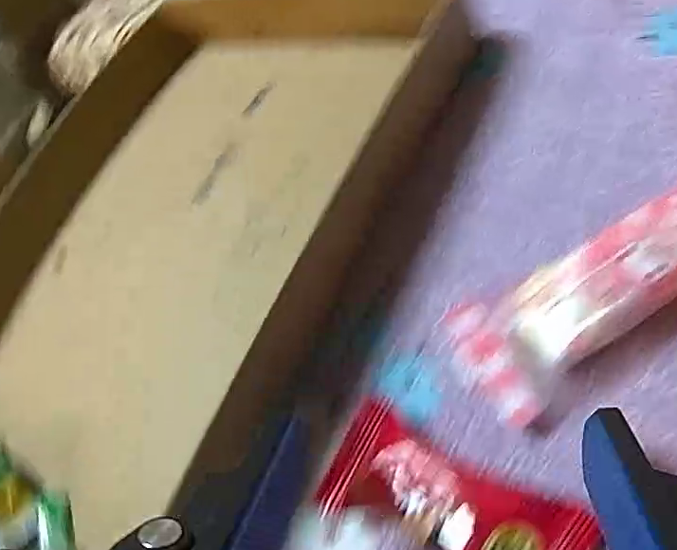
How much distance separates the camera from the red snack packet seen at (457,523)? Answer absent if you can't see it.
0.122 m
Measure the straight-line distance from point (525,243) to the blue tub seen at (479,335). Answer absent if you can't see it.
absent
0.1 m: is point (155,156) farther than that from the camera? Answer yes or no.
Yes
